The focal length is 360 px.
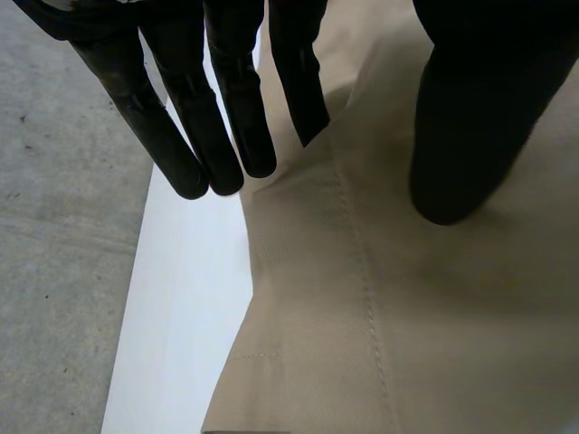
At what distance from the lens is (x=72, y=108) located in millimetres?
496

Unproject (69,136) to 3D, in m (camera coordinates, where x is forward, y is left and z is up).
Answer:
(0.482, 0.303, 0.115)

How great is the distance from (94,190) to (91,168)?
0.032m

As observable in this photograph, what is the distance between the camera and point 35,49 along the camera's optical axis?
489mm

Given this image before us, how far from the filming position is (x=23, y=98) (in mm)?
460

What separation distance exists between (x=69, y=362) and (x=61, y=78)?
384 mm

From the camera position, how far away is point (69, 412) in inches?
15.51

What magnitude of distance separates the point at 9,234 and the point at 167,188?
185mm

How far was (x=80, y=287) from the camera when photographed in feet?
1.437

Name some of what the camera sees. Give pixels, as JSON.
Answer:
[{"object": "shorts", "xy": [362, 316]}]

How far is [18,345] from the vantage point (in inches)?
15.11

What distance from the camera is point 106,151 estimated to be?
508 mm

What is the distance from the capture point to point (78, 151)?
1.588 feet

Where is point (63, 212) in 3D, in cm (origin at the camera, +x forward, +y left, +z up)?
(45.0, 29.0, 0.9)

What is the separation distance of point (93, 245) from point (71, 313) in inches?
3.45
